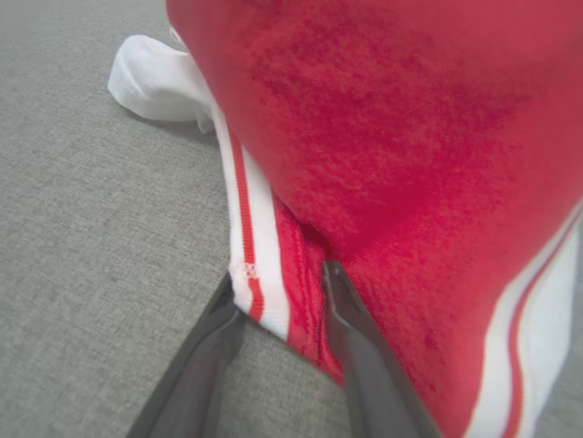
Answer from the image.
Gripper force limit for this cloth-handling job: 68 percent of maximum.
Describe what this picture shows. A close-up shows a red fabric item with white-and-red striped edging on a grey textured surface, with two dark gripper fingers at its lower edge.
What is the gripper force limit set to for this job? The gripper force limit is 68 percent of maximum.
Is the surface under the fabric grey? Yes, the surface under the fabric is grey.
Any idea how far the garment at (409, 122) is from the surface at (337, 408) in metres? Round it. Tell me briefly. Measured point to point, the garment at (409, 122) and the surface at (337, 408) are 0.08 m apart.
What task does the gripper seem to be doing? It seems to be grasping the edge of a piece of fabric, perhaps to move or fold it.
